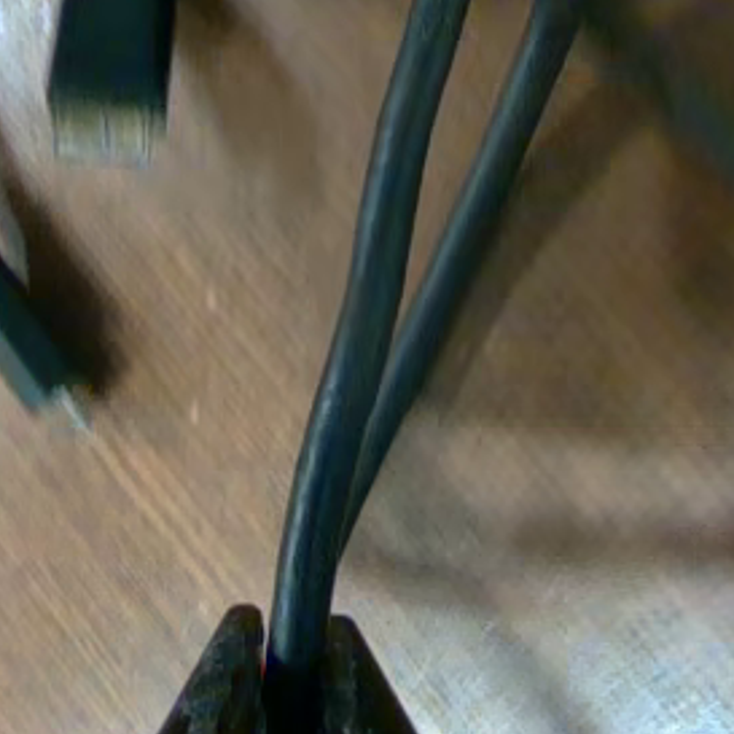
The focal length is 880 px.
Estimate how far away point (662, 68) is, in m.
0.102
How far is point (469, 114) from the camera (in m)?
0.111
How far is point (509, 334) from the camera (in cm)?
11.4
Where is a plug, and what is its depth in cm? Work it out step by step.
Location: (108, 79)
Edge pixels: (58, 32), (171, 42)
Apparent size = sqrt((171 - 58)^2 + (42 - 32)^2) = 113 px
Actual size ≈ 1.5 cm
Depth = focal length * actual size / apparent size = 880 * 1.5 / 113 = 11.7 cm
